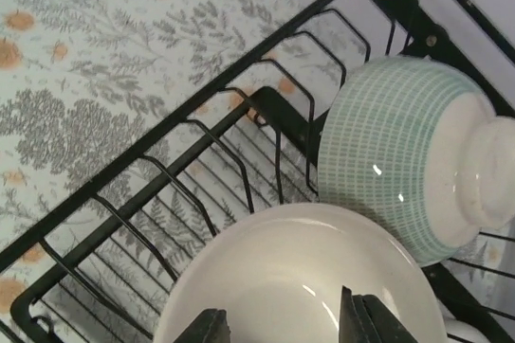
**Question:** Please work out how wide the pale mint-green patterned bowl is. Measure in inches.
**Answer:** 3.7 in.

